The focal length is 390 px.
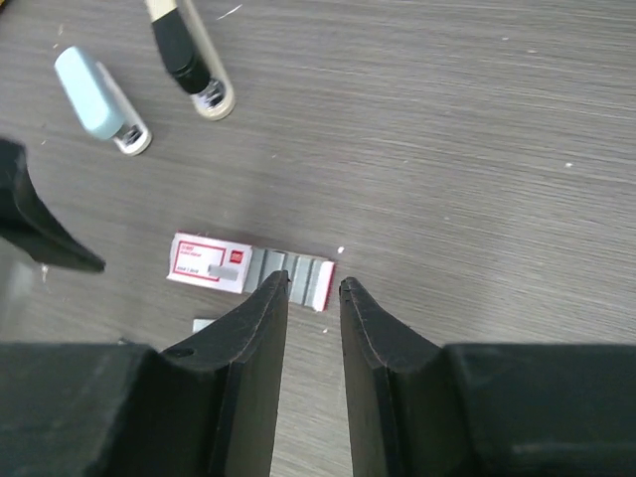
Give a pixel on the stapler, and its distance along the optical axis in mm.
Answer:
(96, 91), 310 mm

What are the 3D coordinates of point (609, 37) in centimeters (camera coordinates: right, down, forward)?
(20.8, -14.4, 27.7)

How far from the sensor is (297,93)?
1.064 ft

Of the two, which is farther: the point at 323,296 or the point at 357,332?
the point at 323,296

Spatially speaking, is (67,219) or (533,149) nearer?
(533,149)

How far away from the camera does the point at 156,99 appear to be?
0.354 meters

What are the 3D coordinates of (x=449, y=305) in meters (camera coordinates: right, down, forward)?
(0.093, 0.048, 0.276)

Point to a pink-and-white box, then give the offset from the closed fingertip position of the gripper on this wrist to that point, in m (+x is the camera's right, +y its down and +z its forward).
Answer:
(207, 264), offset (-0.086, 0.003, 0.160)

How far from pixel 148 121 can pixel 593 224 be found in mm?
368

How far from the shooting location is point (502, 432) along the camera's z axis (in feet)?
0.098

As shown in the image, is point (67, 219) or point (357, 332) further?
point (67, 219)

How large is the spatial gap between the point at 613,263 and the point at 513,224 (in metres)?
0.067

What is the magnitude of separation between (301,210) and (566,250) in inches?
7.56

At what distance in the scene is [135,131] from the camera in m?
0.343

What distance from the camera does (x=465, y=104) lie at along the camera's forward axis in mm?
293

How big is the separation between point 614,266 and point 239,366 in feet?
0.935

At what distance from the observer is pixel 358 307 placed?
107 millimetres

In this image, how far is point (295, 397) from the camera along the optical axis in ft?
0.957

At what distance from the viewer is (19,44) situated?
15.76 inches
